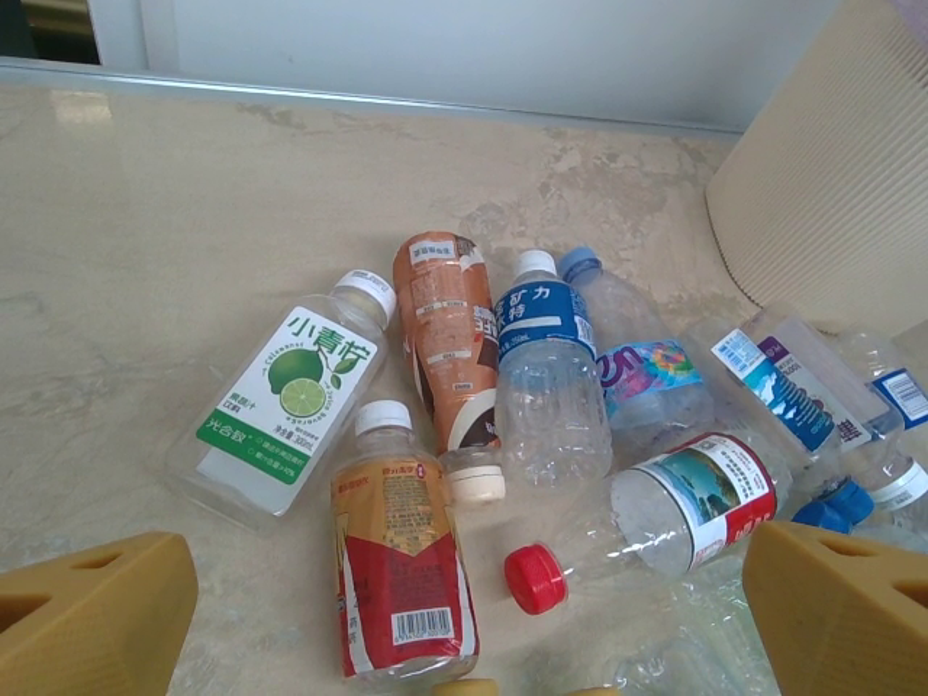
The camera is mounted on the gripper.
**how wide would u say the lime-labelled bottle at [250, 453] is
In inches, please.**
2.4

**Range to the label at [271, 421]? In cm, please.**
27.6

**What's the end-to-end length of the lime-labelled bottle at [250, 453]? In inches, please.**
6.2

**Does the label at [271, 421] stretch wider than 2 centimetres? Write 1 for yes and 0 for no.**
1

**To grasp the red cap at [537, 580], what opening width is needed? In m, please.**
0.027

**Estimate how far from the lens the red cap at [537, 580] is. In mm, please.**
277

